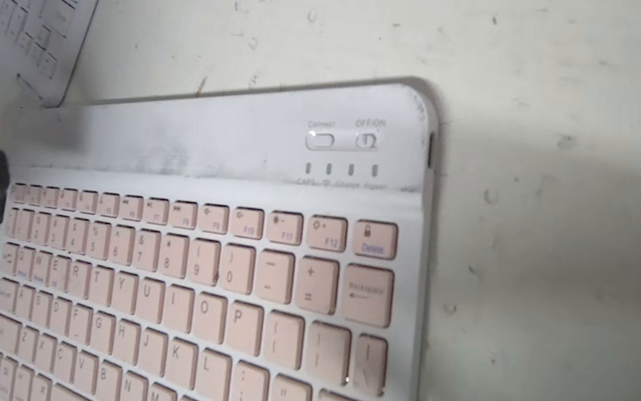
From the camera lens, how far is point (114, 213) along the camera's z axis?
21.5cm

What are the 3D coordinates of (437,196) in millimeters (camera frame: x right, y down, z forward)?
(33, -1, 123)

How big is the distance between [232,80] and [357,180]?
67 mm

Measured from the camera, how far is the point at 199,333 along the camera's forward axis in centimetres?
17.4

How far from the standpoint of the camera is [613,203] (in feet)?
0.313

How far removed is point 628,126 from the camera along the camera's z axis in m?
0.094

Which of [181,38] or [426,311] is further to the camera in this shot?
[181,38]

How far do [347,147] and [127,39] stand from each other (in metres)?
0.134

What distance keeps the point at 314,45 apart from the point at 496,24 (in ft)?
0.201

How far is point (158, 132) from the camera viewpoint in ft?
0.659

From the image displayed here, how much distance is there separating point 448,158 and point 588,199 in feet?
0.119

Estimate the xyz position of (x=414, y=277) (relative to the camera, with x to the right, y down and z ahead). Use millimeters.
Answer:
(27, 19, 125)

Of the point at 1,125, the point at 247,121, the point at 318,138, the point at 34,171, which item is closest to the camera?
the point at 318,138

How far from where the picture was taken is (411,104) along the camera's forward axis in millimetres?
128

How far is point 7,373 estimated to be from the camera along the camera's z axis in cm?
26.3

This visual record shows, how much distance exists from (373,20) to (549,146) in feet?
0.214

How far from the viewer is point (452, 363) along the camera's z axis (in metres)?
0.117

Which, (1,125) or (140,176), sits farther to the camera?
(1,125)

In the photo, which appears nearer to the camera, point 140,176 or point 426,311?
point 426,311

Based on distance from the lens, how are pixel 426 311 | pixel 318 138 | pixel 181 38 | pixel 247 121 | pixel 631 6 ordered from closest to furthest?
pixel 631 6 < pixel 426 311 < pixel 318 138 < pixel 247 121 < pixel 181 38

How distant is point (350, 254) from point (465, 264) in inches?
1.42

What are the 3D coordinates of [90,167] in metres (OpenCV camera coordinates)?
(-0.104, -0.015, 0.230)

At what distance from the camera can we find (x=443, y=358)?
119mm
